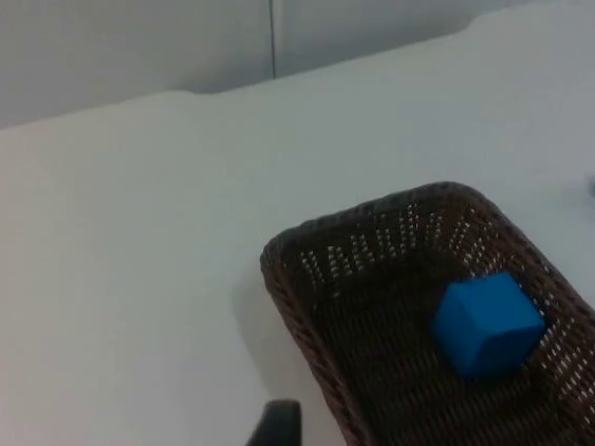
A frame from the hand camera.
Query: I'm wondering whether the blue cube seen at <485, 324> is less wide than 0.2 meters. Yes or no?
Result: Yes.
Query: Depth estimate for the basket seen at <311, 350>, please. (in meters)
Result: 0.428 meters.
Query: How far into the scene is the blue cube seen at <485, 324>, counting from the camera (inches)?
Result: 17.4 inches.
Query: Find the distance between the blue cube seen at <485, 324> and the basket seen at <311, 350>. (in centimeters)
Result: 12.1 centimeters.
